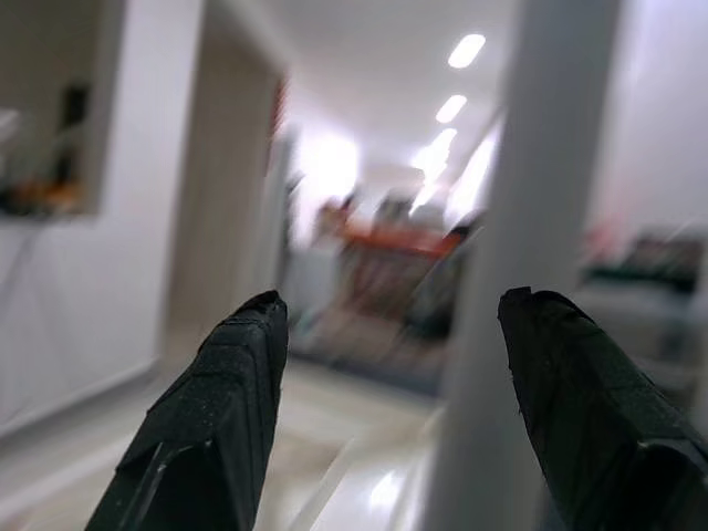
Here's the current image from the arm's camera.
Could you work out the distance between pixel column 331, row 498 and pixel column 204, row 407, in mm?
391

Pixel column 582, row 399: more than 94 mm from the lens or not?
No

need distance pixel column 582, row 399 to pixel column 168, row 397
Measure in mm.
62

